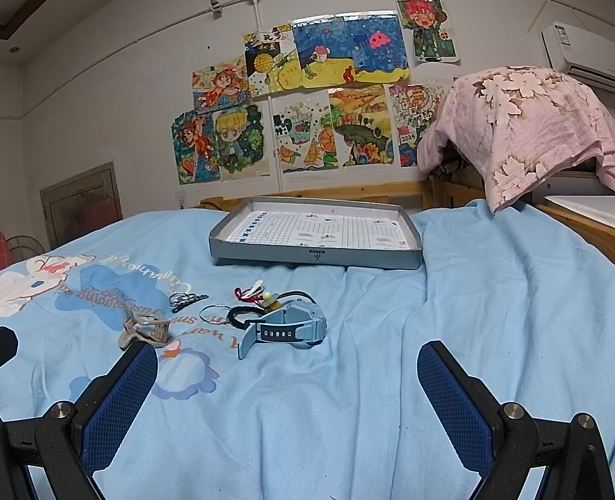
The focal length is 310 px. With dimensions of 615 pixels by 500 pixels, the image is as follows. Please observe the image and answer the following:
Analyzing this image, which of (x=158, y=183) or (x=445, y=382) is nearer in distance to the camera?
(x=445, y=382)

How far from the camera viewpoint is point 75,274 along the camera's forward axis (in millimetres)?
385

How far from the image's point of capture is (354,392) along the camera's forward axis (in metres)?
0.222

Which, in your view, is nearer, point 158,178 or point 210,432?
point 210,432

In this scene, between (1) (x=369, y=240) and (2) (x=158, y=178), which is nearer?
(1) (x=369, y=240)

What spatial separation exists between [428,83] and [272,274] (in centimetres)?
119.2

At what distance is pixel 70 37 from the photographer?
51.87 inches

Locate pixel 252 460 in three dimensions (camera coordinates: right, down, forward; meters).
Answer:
(-0.031, 0.127, 0.154)

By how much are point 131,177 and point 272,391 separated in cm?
169.9

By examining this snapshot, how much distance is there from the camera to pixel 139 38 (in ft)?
4.196

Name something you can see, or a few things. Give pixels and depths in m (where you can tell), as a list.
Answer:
- watch (287, 329): 0.292 m
- grey shallow box tray (315, 258): 0.467 m
- pink floral cloth (529, 128): 0.474 m
- hoop (213, 315)

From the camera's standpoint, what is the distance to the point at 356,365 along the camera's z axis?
25.5 centimetres

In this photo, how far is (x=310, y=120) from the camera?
1.293 m

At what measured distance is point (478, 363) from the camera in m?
0.201

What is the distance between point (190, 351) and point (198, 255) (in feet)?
0.973

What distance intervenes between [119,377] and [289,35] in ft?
4.980

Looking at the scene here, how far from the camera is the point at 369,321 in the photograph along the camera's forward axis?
12.50 inches

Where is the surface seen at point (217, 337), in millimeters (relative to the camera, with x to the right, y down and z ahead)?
(-87, 86, 285)
